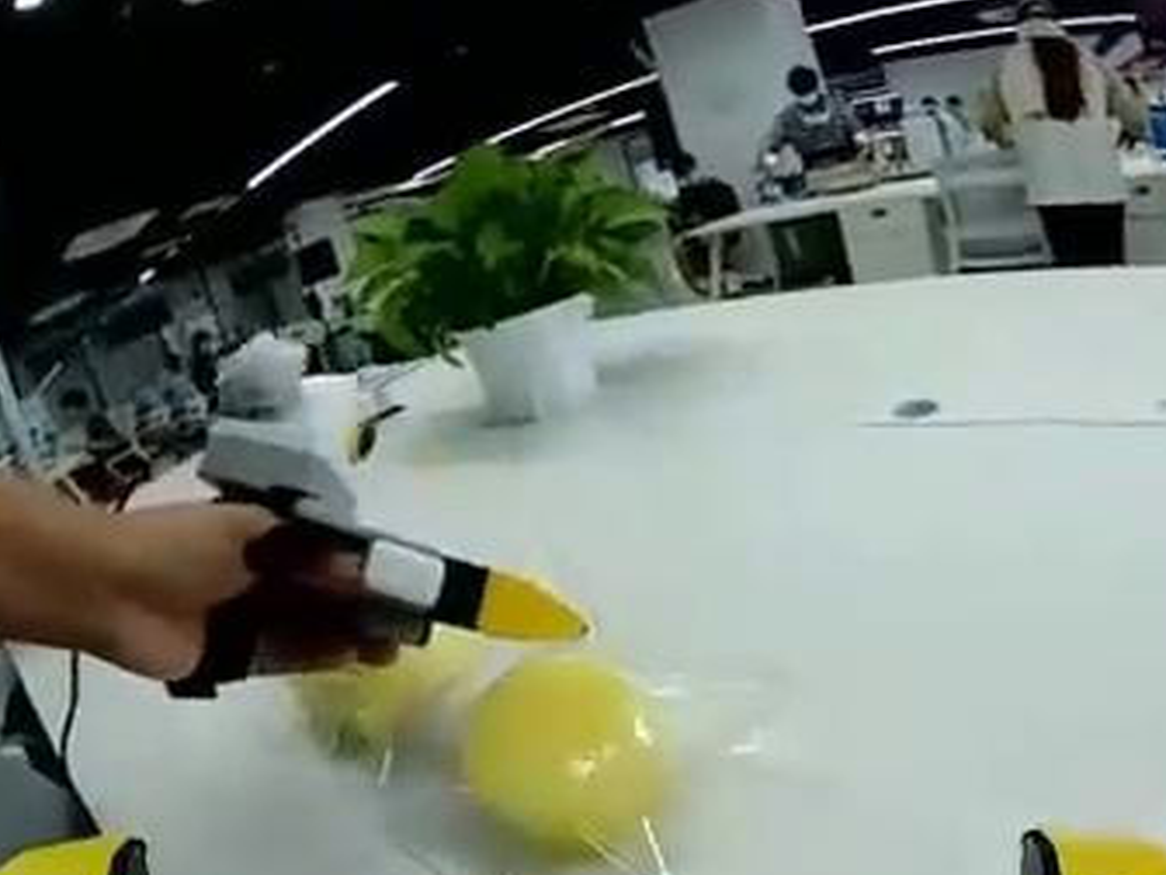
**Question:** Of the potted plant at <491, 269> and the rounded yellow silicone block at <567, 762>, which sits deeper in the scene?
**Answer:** For the potted plant at <491, 269> versus the rounded yellow silicone block at <567, 762>, the deeper object is the potted plant.

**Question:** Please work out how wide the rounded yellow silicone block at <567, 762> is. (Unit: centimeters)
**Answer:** In reality, the rounded yellow silicone block at <567, 762> is 7.7 cm wide.

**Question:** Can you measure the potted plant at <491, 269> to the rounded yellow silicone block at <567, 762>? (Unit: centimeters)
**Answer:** Straight-line distance, the potted plant at <491, 269> to the rounded yellow silicone block at <567, 762>: 61.9 cm.

